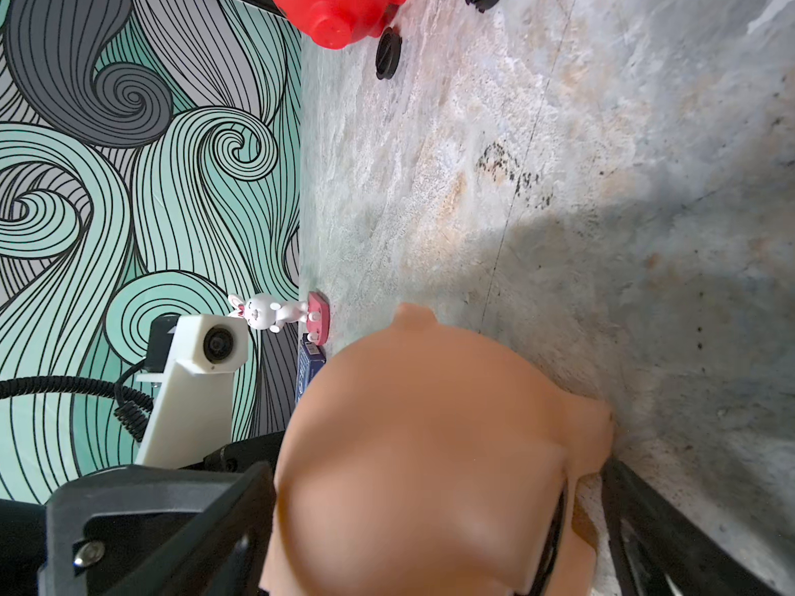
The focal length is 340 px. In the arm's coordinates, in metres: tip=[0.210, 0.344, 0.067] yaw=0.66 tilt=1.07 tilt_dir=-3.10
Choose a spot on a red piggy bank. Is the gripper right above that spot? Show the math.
Red piggy bank: at (337, 12)
Spot straight below the gripper: (434, 482)
Offset right in the image ≈ -0.148 m
Offset up in the image ≈ 0.241 m
Image right, in the arm's axes = (cos(yaw), sin(yaw)) = (cos(0.66), sin(0.66)) = (0.790, 0.613)
Image up, in the arm's axes = (-sin(yaw), cos(yaw)) = (-0.613, 0.790)
Move = offset right × image right + offset up × image up = -0.148 × (0.790, 0.613) + 0.241 × (-0.613, 0.790) = (-0.265, 0.100) m
Goal = tip + move = (0.210, 0.344) + (-0.265, 0.100) = (-0.055, 0.444) m
Length of the move = √((-0.265)² + 0.100²) = 0.283 m
Lined up (within 0.02 m)? 0.283 ≥ 0.02, so no
